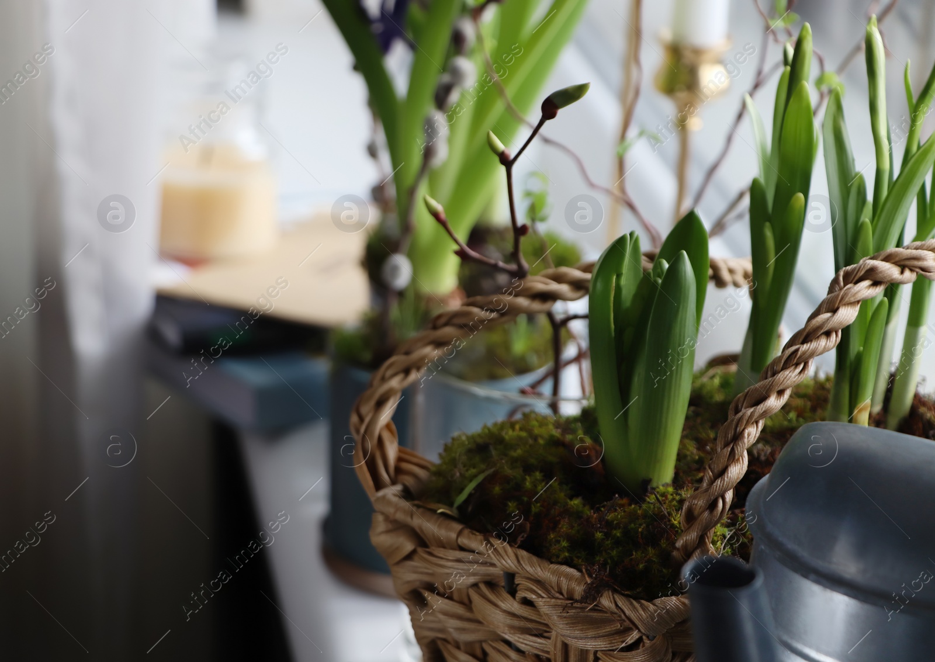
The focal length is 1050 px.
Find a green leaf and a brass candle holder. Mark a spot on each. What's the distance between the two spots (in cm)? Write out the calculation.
Green leaf: at (609, 343), depth ≈ 38.5 cm
Brass candle holder: at (689, 93), depth ≈ 58.6 cm
Offset in the image plane ≈ 15.5 cm
Depth offset = 58.6 - 38.5 = 20.1 cm
Distance = √(offset in the image plane² + depth offset²) = √(15.5² + 20.1²) = 25.4 cm
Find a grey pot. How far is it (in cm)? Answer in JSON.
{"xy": [346, 479], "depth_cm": 56.1}
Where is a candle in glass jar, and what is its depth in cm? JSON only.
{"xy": [217, 204], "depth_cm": 80.1}
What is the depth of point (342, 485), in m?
0.56
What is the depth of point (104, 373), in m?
0.74
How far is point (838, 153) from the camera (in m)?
0.39
